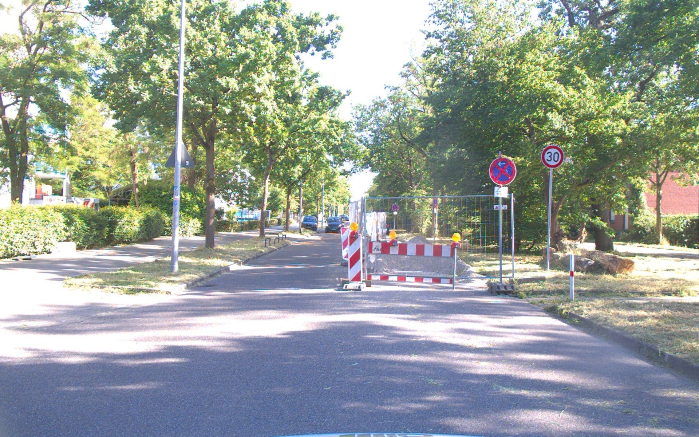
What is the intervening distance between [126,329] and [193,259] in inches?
467

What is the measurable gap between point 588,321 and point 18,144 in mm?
24793

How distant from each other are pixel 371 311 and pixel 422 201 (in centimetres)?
4103

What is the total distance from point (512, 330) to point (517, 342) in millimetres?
877

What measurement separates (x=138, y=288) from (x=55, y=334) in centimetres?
445

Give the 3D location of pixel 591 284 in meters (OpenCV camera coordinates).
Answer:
(5.20, 1.46, 12.92)

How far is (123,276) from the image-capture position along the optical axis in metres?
14.2

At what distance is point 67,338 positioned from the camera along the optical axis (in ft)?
26.2

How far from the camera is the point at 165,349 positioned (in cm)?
716

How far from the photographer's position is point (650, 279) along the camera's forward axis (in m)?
13.9

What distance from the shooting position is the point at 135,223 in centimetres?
2682

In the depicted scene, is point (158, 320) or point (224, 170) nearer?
point (158, 320)

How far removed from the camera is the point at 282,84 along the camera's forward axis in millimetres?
22426

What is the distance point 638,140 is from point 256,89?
12778 mm

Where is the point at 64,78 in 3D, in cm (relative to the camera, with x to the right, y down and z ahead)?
(-1190, -534, 2408)

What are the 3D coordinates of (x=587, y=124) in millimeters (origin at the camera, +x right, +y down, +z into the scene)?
(8590, -3192, 21792)

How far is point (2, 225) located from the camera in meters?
16.7

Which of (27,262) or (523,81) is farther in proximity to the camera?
(523,81)

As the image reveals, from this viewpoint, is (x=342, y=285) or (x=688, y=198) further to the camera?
(x=688, y=198)

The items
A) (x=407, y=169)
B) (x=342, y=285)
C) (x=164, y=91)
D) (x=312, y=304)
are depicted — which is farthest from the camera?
(x=407, y=169)

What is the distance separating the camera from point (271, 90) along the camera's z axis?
2094 centimetres

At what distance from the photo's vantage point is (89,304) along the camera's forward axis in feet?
35.9

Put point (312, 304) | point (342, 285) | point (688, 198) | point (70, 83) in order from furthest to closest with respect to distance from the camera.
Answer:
point (688, 198), point (70, 83), point (342, 285), point (312, 304)
